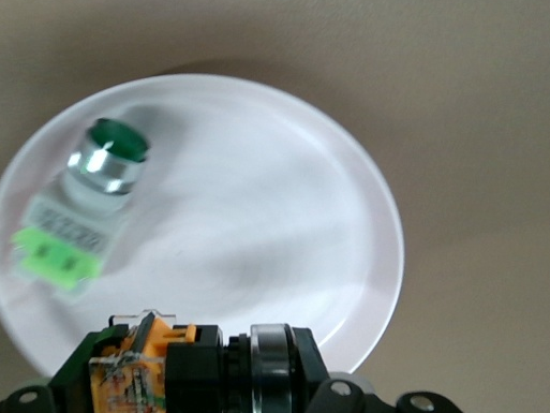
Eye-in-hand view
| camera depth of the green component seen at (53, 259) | 16.8 cm |
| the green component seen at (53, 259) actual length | 3.5 cm |
